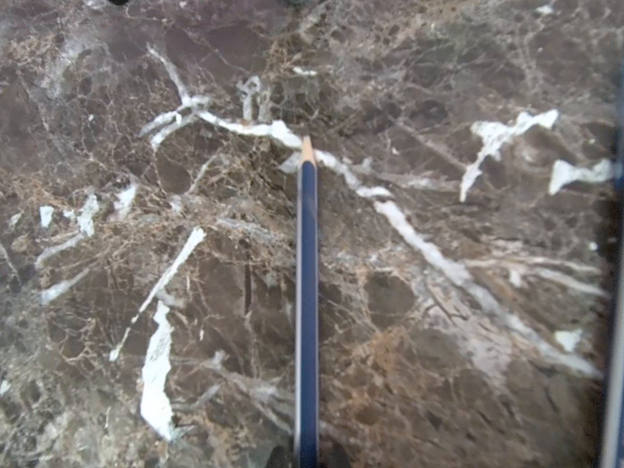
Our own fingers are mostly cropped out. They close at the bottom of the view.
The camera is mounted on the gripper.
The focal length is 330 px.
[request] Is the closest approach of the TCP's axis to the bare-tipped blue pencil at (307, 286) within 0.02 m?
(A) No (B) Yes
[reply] (A) No
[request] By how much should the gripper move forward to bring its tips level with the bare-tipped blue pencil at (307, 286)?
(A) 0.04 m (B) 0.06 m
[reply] (A) 0.04 m
